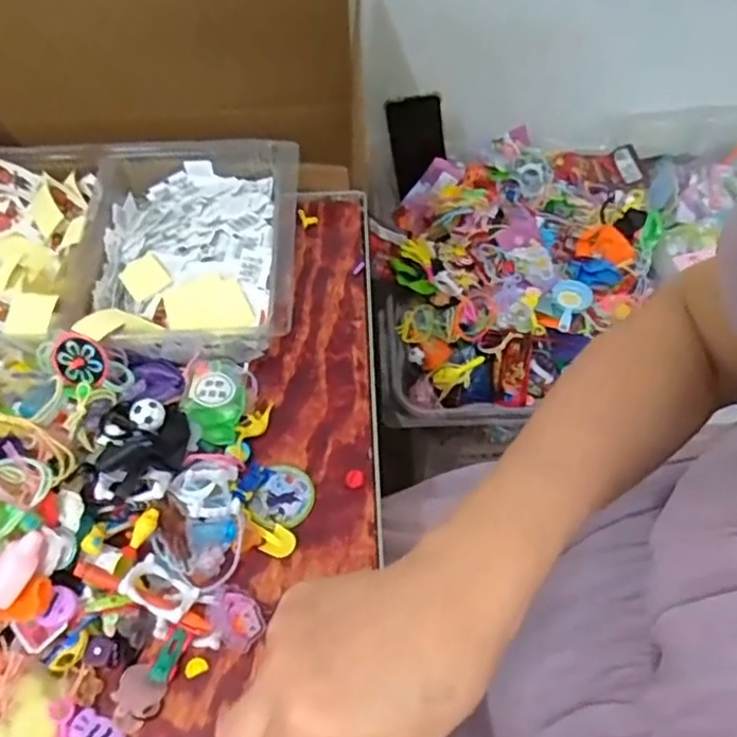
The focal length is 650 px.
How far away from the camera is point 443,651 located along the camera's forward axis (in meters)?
0.245

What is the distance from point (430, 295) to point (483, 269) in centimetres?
6.7

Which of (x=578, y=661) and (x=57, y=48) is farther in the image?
(x=57, y=48)

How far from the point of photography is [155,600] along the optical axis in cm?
38.7

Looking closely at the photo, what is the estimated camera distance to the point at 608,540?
0.383 meters

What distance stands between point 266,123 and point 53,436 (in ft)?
2.155

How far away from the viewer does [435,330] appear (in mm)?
754

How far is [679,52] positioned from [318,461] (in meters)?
0.675

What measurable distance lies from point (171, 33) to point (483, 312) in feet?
1.836

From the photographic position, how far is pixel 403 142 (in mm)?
900

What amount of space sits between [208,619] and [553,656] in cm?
20.6

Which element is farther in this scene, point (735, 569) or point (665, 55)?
point (665, 55)

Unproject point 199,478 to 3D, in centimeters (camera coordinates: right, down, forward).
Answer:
(-11.2, 7.3, 42.8)

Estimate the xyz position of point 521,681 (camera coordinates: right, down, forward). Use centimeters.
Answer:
(9.1, 18.8, 38.6)

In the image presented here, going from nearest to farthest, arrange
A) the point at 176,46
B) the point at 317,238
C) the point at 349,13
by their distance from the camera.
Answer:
the point at 317,238
the point at 349,13
the point at 176,46

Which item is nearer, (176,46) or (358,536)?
(358,536)

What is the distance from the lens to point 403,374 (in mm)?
745

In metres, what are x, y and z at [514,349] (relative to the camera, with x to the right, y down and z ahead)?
(0.160, -0.020, 0.715)

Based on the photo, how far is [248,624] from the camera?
1.252 ft

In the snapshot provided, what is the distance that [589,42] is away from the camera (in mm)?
785

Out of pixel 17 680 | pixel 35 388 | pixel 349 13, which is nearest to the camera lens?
pixel 17 680

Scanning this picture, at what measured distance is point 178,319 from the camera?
0.478 m

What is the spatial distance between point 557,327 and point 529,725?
1.495 ft
